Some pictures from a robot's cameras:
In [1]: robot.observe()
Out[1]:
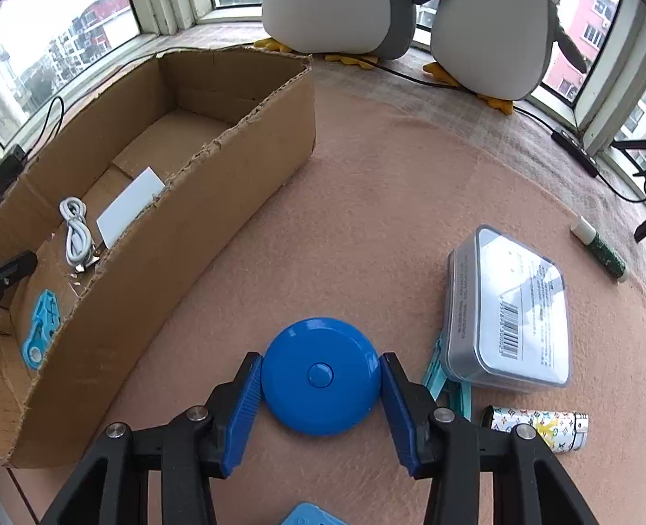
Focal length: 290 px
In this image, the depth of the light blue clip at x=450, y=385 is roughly 11.5 cm.
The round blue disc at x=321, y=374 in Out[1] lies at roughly 10.5 cm from the camera.
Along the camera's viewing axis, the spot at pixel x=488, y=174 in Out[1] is 18.0 cm out.
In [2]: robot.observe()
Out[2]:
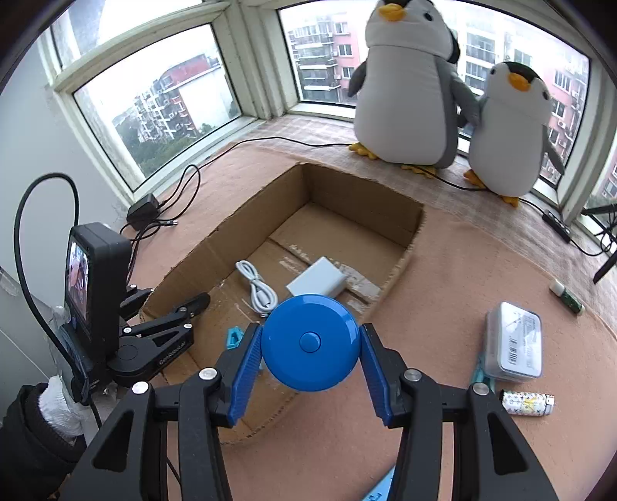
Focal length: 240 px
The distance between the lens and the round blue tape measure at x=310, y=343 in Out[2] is 10.8 cm.
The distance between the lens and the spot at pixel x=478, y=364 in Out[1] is 8.9 cm.
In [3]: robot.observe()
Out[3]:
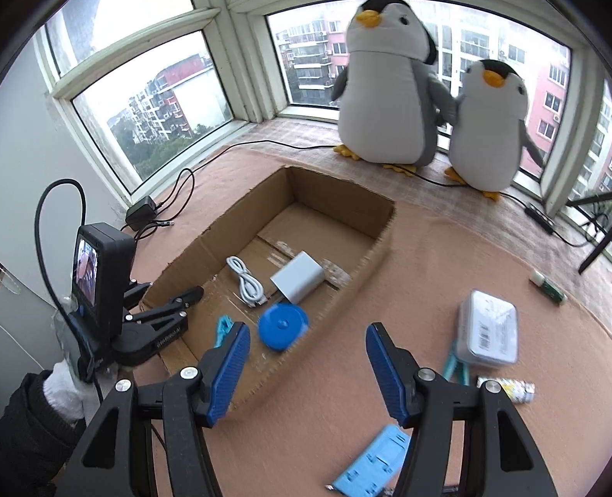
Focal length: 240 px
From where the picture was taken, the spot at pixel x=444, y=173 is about 34.3 cm away.
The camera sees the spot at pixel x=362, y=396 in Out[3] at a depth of 18.4 cm.
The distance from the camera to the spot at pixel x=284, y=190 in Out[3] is 32.7 cm.
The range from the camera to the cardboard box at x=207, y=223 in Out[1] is 11.7 cm.
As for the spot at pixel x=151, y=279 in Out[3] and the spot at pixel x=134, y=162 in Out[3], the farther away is the spot at pixel x=134, y=162 in Out[3].
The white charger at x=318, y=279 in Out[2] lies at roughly 22.0 cm from the camera.
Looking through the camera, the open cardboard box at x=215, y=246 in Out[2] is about 24.4 cm away.
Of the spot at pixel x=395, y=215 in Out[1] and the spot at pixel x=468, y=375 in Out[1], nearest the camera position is the spot at pixel x=468, y=375 in Out[1].
